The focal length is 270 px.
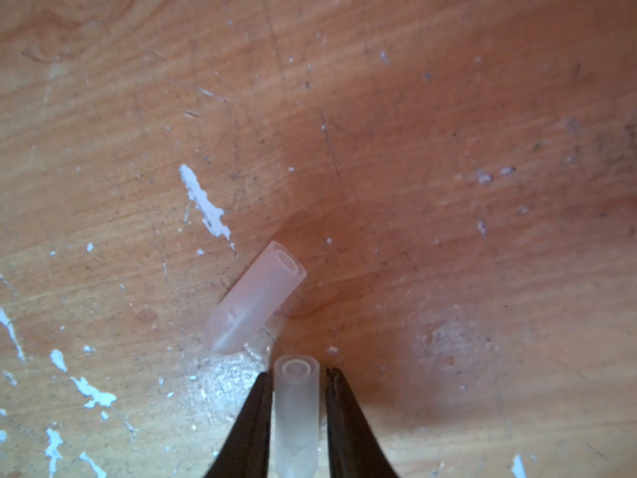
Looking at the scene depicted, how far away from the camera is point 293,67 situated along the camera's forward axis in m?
0.084

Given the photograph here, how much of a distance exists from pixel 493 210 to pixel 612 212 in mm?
32

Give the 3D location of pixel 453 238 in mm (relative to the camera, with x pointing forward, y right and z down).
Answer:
(88, 42, 0)

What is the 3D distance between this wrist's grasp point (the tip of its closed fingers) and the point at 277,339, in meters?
0.017

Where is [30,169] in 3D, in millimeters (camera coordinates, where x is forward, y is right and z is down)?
(95, -111, -25)

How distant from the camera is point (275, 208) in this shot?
0.091 metres

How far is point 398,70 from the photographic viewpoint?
0.082 meters

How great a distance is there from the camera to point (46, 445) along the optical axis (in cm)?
11.4

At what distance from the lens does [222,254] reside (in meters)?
0.095

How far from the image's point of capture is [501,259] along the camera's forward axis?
0.089m

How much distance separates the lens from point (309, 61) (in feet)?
0.273

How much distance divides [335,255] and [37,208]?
4.61 inches

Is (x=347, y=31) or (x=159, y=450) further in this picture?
(x=159, y=450)

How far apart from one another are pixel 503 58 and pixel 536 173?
0.107 ft

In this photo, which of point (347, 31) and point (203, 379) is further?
point (203, 379)

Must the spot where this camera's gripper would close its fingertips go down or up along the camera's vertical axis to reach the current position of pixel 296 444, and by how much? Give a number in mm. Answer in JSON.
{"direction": "down", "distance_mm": 18}

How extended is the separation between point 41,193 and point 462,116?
152 mm

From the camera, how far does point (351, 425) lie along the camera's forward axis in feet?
0.235

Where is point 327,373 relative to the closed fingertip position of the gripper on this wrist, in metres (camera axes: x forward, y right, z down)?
(0.001, 0.009, -0.004)

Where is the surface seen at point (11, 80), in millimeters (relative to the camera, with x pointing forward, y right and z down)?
(90, -114, -55)

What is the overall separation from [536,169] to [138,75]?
0.131m

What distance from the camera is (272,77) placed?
8.4cm

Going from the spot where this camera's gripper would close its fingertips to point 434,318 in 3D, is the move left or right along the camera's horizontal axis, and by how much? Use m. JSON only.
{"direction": "right", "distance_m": 0.045}

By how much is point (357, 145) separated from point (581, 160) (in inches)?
2.54
